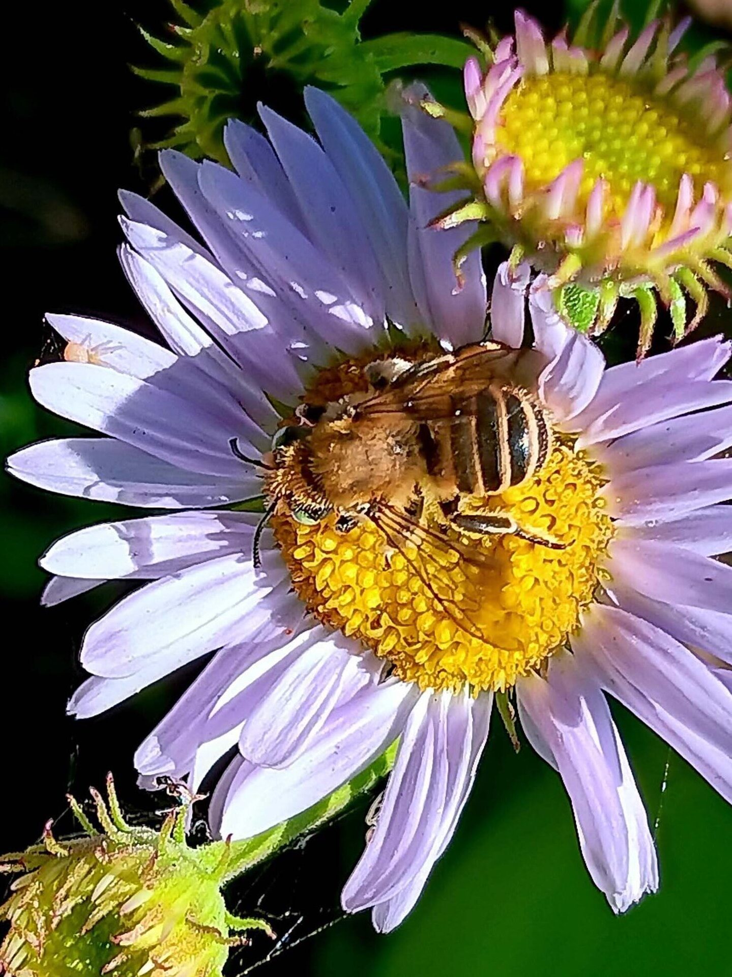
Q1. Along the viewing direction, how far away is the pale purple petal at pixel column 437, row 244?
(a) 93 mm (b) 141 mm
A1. a

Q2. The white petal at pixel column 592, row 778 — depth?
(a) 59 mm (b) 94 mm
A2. b

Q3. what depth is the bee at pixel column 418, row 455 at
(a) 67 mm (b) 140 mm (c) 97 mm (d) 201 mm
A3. c

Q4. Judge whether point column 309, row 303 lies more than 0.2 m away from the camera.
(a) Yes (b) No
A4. b

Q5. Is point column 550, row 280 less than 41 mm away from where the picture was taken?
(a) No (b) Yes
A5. a

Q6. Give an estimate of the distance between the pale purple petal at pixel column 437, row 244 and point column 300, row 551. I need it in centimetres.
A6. 1.6 cm.

